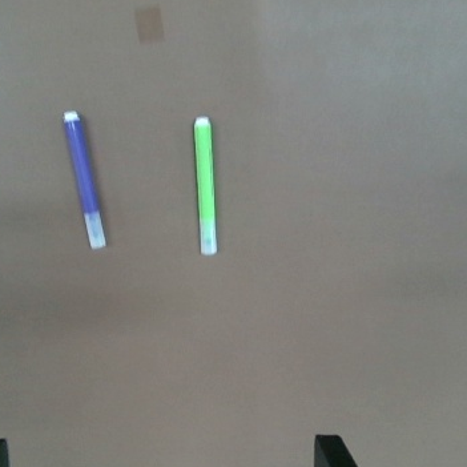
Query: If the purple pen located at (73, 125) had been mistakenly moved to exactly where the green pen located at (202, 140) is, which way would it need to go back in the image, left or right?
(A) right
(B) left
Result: B
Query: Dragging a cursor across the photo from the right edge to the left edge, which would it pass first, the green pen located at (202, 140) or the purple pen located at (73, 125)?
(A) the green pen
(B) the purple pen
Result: A
